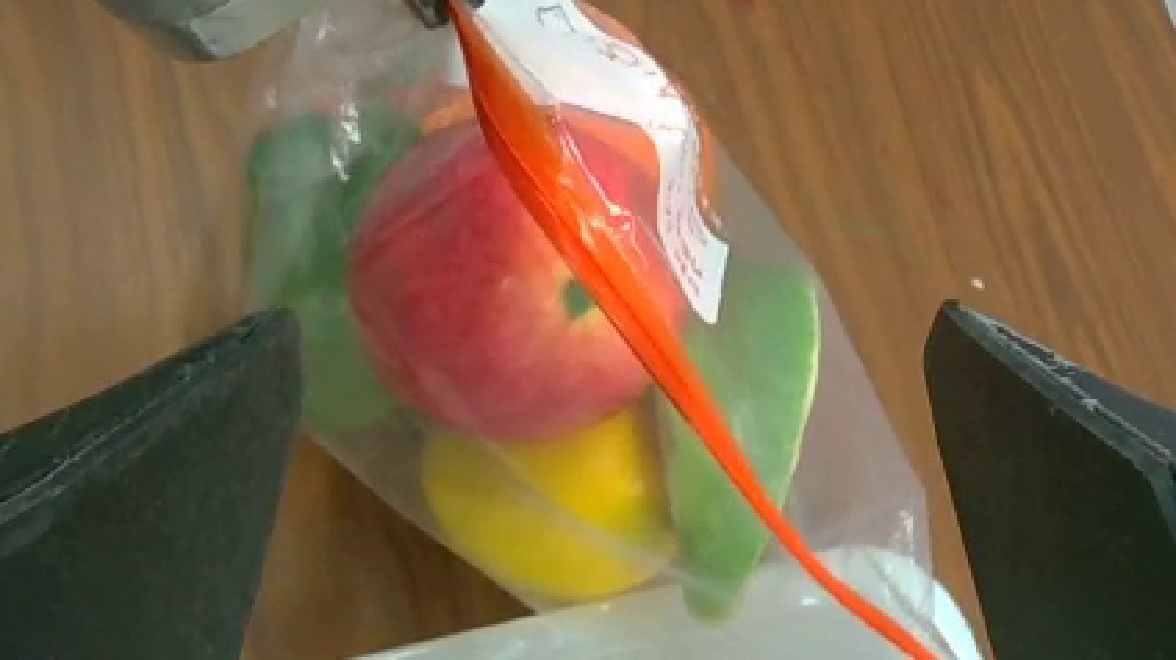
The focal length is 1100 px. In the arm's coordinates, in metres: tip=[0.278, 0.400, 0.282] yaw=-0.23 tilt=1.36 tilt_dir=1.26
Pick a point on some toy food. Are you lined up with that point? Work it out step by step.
Toy food: at (520, 353)
Spot straight below the gripper: (343, 584)
Error right in the image ≈ 0.010 m
Error up in the image ≈ 0.026 m
Image right, in the arm's axes = (cos(yaw), sin(yaw)) = (cos(-0.23), sin(-0.23)) = (0.974, -0.228)
Image up, in the arm's axes = (-sin(yaw), cos(yaw)) = (0.228, 0.974)
Move = error right · image right + error up · image up = 0.010 · (0.974, -0.228) + 0.026 · (0.228, 0.974) = (0.016, 0.023) m
Target = tip + move = (0.278, 0.400) + (0.016, 0.023) = (0.294, 0.423) m
Length of the move = √(0.016² + 0.023²) = 0.028 m
Lined up (within 0.02 m)? 0.028 ≥ 0.02, so no
